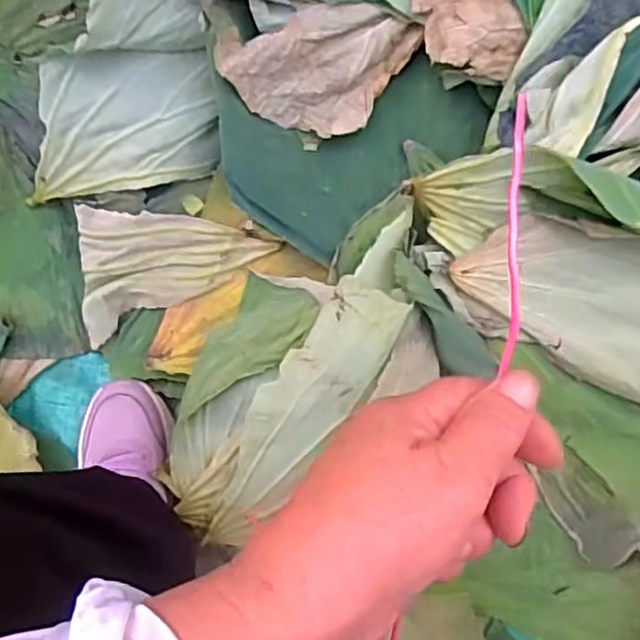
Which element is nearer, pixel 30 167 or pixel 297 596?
pixel 297 596

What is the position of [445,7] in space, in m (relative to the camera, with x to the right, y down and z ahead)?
(0.104, -0.258, 0.581)

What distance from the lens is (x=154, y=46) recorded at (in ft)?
1.99

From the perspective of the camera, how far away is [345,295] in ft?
1.88

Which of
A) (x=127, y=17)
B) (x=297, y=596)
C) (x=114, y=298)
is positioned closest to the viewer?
(x=297, y=596)

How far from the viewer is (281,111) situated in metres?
0.63

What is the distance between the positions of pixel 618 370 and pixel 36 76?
0.59m

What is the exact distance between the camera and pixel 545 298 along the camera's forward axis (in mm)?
611

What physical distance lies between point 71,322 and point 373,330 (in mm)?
322

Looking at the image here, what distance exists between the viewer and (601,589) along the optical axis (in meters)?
0.60

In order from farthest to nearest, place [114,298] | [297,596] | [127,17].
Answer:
[114,298], [127,17], [297,596]

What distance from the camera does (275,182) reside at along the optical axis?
2.054ft

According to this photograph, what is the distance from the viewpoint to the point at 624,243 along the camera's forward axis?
23.77 inches

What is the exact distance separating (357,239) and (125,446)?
286mm

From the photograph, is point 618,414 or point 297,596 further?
point 618,414

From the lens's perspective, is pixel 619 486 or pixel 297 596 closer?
pixel 297 596

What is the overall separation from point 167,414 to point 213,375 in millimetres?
88

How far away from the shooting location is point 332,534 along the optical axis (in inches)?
7.63

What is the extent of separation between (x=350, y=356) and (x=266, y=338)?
0.09 m

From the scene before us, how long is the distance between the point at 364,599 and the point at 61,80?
1.864 ft

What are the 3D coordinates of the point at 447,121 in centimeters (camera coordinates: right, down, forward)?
(11.6, -18.0, 63.1)

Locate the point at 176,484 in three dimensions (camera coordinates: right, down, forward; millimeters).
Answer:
(-129, 147, 596)

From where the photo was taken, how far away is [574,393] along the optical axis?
24.73 inches
